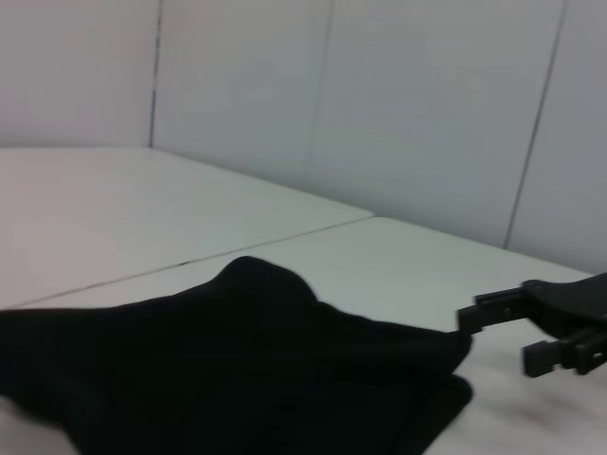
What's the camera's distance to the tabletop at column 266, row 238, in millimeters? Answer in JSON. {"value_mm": 734}
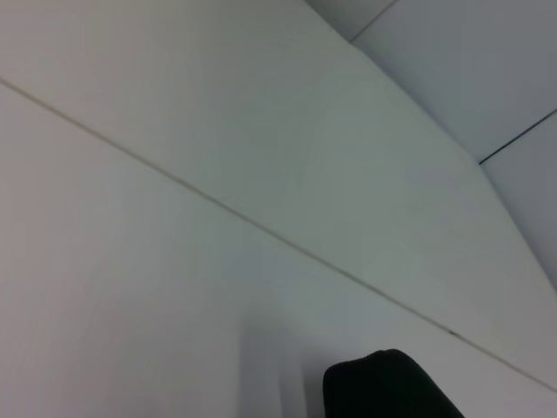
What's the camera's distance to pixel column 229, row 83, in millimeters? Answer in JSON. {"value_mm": 432}
